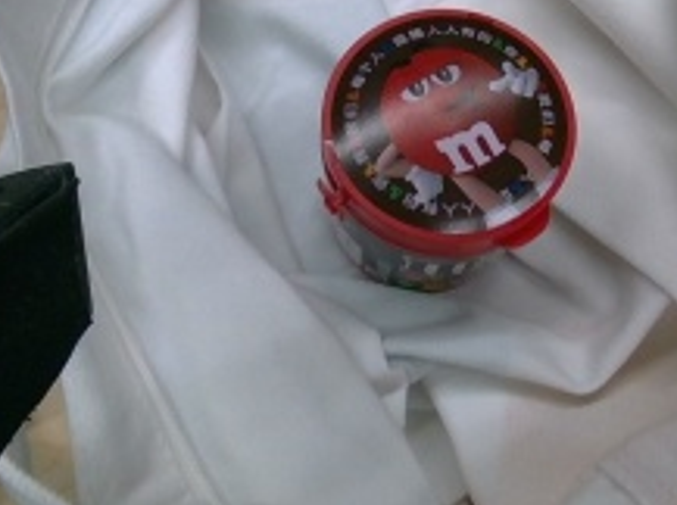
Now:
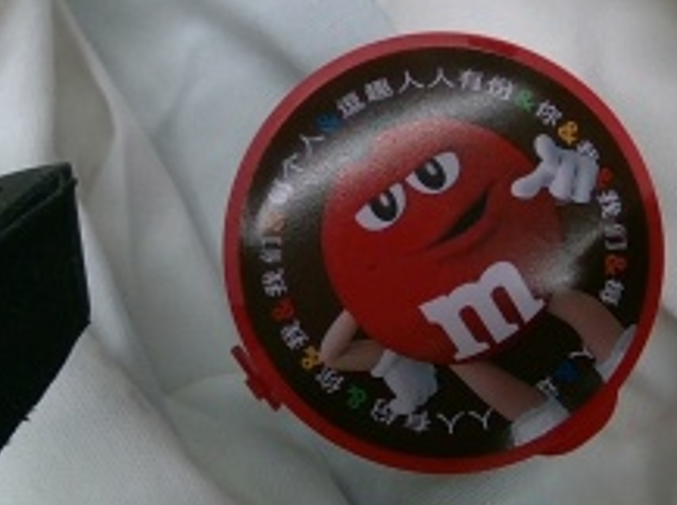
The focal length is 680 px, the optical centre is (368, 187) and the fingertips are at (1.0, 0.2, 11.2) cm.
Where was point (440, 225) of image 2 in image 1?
[448, 101]
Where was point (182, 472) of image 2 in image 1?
[271, 273]
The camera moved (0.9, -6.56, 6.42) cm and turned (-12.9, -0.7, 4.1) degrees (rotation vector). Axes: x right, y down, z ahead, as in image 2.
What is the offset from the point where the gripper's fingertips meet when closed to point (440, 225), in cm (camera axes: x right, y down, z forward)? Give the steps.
Match in image 1: (448, 101)
Lens distortion: small
Without the rotation = (448, 101) rotated by (12.9, 0.7, -4.1) degrees = (449, -68)
Parallax in y = -68 - 225 = -293 px
Pixels from centre = -68 - 187 = -255 px
Depth = (focal length × move down - pixels from centre × move ahead) / parallax = (680 × (-6.56) - (-255) × 6.42) / (-293) = (-4460.8 - (-1637.1)) / (-293) = -2823.7 / (-293) = 9.6 cm
Right of the camera = (x - centre x) × depth / focal length = (440 - 368) × 9.6 / 680 = 1.0 cm
Down from the camera = (y - centre y) × depth / focal length = (225 - 187) × 9.6 / 680 = 0.5 cm
Offset = (right, down, depth) - fingertips = (1.0, 0.5, 9.6) - (1.0, 0.2, 11.2) = (0.0, 0.3, -1.6) cm
Between the fingers? yes
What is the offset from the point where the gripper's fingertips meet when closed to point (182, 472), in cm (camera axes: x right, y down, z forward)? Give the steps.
Match in image 1: (271, 273)
Lens distortion: small
Without the rotation = (271, 273) rotated by (12.9, 0.7, -4.1) degrees = (281, 126)
Parallax in y = 126 - 472 = -346 px
Pixels from centre = 126 - 187 = -61 px
Depth = (focal length × move down - pixels from centre × move ahead) / parallax = (680 × (-6.56) - (-61) × 6.42) / (-346) = (-4460.8 - (-391.62)) / (-346) = -4069.18 / (-346) = 11.8 cm
Right of the camera = (x - centre x) × depth / focal length = (182 - 368) × 11.8 / 680 = -3.2 cm
Down from the camera = (y - centre y) × depth / focal length = (472 - 187) × 11.8 / 680 = 4.9 cm
Offset = (right, down, depth) - fingertips = (-3.2, 4.9, 11.8) - (1.0, 0.2, 11.2) = (-4.2, 4.7, 0.6) cm
Between the fingers? no
